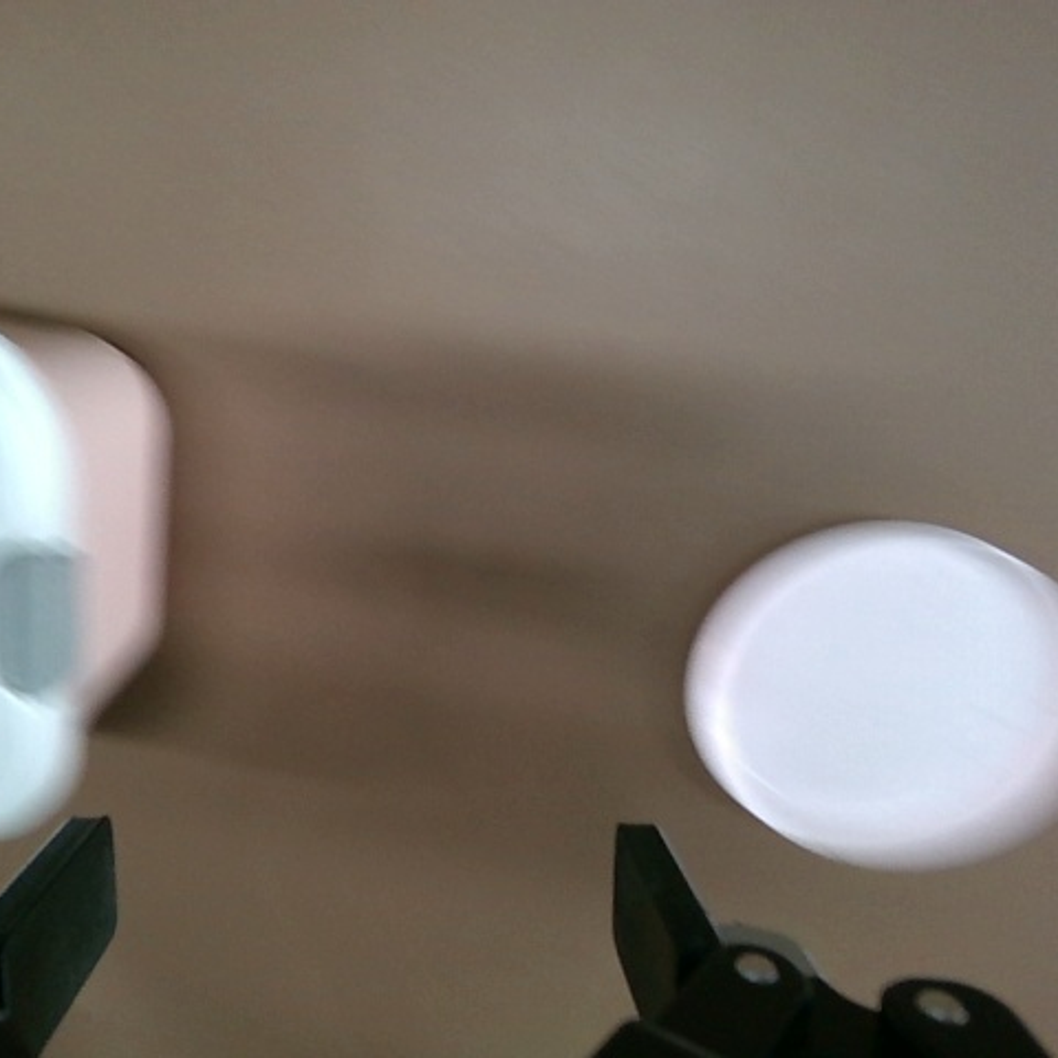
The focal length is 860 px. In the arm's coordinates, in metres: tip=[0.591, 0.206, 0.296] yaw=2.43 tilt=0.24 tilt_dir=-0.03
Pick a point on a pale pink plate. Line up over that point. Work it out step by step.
Pale pink plate: at (902, 691)
Where the gripper would land: (512, 495)
Error right in the image ≈ 0.207 m
Error up in the image ≈ -0.100 m
Image right, in the arm's axes = (cos(yaw), sin(yaw)) = (cos(2.43), sin(2.43)) = (-0.757, 0.653)
Image up, in the arm's axes = (-sin(yaw), cos(yaw)) = (-0.653, -0.757)
Move = error right · image right + error up · image up = 0.207 · (-0.757, 0.653) + (-0.100) · (-0.653, -0.757) = (-0.091, 0.211) m
Goal = tip + move = (0.591, 0.206) + (-0.091, 0.211) = (0.500, 0.417) m
Length of the move = √((-0.091)² + 0.211²) = 0.230 m
Lined up already (within 0.02 m)? 0.230 ≥ 0.02, so no
